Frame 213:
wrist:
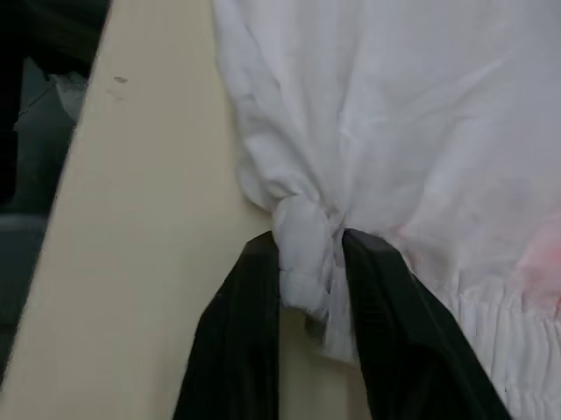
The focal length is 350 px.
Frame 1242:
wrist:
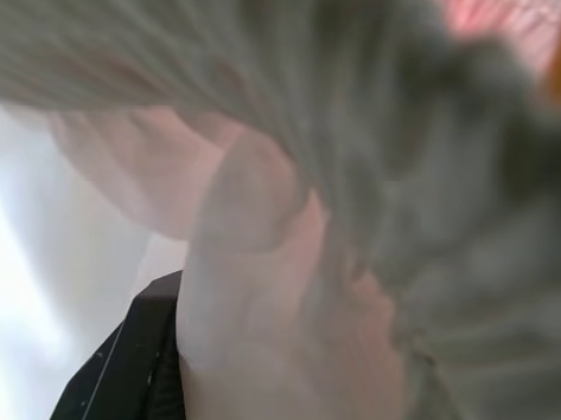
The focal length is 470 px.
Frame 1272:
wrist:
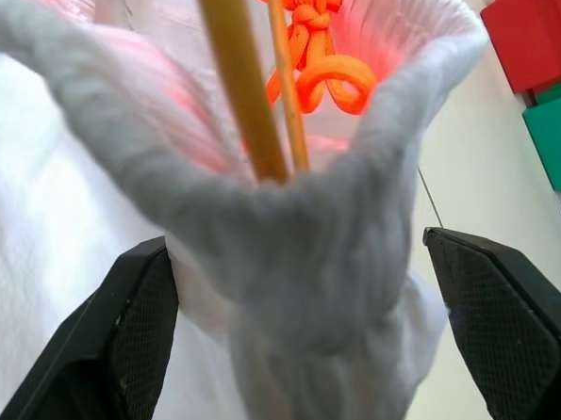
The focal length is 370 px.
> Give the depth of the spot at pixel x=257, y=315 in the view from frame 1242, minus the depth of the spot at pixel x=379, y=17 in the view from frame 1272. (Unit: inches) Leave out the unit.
-0.8
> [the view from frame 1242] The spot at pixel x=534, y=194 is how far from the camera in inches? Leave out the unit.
3.5
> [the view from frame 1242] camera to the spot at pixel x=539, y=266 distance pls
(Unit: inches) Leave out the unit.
3.3
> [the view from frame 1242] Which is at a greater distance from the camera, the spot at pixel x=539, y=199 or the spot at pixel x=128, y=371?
spot at pixel x=539, y=199
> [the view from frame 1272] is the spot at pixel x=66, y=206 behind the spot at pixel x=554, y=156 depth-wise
No.
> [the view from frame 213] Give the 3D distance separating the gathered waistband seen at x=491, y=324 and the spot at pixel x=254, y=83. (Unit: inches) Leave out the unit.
3.8
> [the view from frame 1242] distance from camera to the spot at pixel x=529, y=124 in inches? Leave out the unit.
3.6
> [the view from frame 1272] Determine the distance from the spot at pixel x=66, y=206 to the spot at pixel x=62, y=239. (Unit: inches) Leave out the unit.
0.5
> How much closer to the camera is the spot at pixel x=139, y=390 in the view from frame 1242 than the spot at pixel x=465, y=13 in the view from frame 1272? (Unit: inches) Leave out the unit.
1.1
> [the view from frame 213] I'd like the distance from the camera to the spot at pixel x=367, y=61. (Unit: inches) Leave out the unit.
4.6
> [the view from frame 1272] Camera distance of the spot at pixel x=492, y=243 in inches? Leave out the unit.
3.2
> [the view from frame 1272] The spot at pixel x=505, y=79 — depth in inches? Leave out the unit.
16.9
